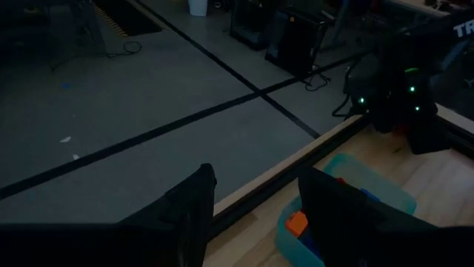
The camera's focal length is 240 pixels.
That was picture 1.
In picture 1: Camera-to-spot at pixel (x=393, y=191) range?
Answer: Roughly 0.36 meters.
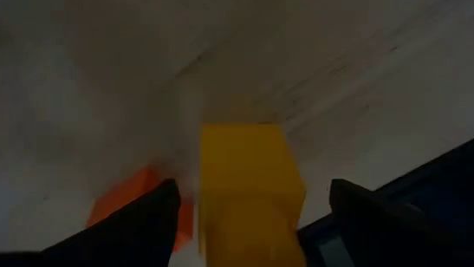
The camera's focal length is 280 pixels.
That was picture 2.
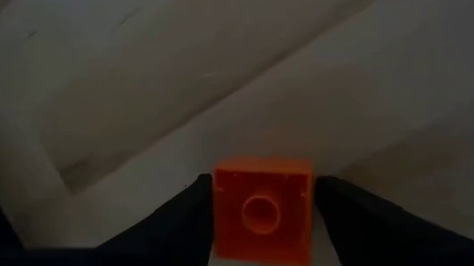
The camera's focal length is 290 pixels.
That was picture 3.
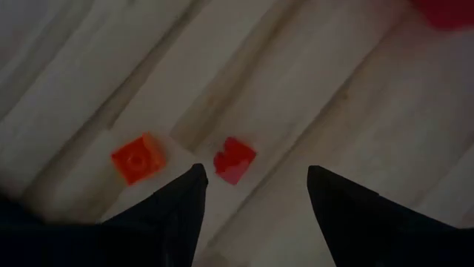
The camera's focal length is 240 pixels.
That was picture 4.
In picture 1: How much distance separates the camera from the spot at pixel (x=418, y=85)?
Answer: It's roughly 0.42 meters from the lens.
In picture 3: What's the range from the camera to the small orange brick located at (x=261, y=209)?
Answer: It's about 0.09 meters away.
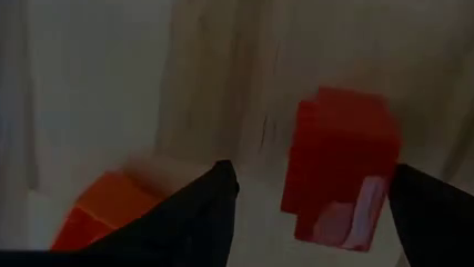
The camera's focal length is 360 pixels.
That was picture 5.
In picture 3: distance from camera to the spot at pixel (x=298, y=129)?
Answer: Its depth is about 0.10 meters.
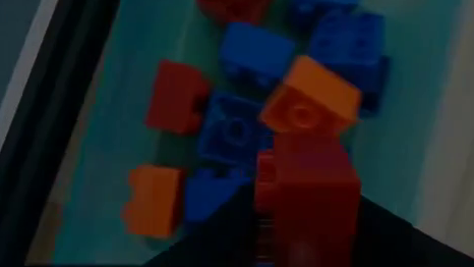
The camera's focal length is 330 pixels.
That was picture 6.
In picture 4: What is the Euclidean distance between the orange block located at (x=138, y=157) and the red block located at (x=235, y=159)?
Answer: They're about 0.08 meters apart.
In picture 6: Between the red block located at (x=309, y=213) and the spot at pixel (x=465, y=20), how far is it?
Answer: I'd say 0.18 meters.
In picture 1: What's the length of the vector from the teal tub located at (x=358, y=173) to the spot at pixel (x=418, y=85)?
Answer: Roughly 0.20 meters.
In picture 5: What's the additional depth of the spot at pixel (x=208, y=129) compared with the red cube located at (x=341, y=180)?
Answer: About 0.03 meters further away.
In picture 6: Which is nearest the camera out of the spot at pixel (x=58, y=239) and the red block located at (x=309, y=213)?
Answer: The closer one is the red block located at (x=309, y=213).
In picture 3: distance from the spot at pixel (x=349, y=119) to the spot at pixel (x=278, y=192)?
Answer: That's roughly 0.04 meters.
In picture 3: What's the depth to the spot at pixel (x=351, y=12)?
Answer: Approximately 0.09 meters.
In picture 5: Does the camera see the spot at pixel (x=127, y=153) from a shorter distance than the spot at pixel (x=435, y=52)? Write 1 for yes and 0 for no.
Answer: 0
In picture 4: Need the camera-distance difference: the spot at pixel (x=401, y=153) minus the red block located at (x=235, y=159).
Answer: Roughly 0.04 meters farther from the camera.
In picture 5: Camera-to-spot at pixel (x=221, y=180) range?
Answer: Depth: 0.09 meters.
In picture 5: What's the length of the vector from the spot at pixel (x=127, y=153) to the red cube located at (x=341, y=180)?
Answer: Somewhere around 0.08 meters.
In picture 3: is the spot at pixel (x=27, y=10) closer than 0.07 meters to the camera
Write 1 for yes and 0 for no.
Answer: 0
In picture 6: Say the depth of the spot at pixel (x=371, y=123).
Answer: The depth is 0.18 meters.
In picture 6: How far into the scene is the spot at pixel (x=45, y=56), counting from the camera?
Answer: I'd say 0.18 meters.
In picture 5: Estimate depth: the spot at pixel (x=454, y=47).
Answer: 0.09 meters.
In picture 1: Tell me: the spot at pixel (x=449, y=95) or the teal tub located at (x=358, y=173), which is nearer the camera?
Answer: The teal tub located at (x=358, y=173).
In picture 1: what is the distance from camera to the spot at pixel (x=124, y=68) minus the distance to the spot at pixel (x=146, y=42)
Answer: -0.40 meters.
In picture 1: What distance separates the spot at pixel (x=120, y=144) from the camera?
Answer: Maybe 1.51 meters.
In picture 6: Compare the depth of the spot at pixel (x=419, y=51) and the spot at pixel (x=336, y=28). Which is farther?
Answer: The spot at pixel (x=419, y=51) lies farther out.
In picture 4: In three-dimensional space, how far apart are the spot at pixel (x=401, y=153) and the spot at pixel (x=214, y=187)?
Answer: It's about 0.18 meters.
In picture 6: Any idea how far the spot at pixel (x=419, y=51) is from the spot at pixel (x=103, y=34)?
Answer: Close to 0.18 meters.
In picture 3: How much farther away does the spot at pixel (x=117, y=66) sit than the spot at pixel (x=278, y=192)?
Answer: I'd say 0.03 meters.
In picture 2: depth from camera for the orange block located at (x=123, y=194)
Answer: 0.12 meters or so.
